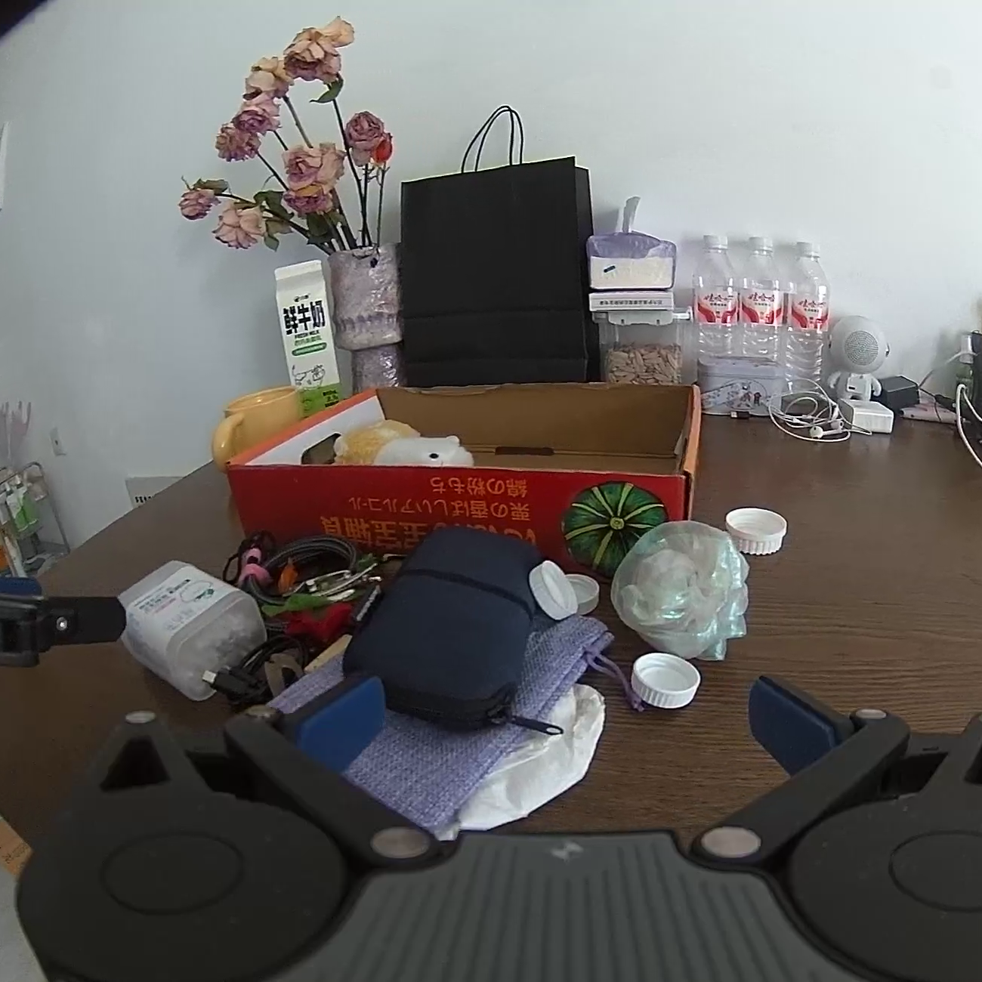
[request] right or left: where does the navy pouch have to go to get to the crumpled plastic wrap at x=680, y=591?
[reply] Right
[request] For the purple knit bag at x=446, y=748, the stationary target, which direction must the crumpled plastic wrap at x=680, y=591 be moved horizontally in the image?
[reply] Left
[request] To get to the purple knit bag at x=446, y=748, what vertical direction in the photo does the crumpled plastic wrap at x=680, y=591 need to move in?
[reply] Down
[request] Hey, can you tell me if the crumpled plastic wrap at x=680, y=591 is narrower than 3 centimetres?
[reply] No
